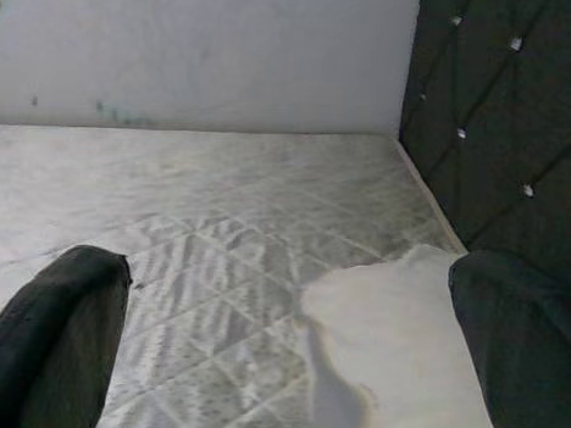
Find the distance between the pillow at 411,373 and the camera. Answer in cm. Looks like 44.7cm.
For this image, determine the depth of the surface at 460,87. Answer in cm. Maybe 94.7cm.
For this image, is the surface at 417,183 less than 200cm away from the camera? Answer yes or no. Yes
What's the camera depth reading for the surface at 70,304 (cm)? The surface at 70,304 sits about 7.2cm away.
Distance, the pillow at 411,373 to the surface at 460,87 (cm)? Just about 65.9cm.
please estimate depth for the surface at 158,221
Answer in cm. About 93.4cm from the camera.
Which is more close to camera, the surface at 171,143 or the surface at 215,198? The surface at 215,198 is in front.
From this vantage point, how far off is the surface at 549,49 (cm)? Estimated at 67.4cm.
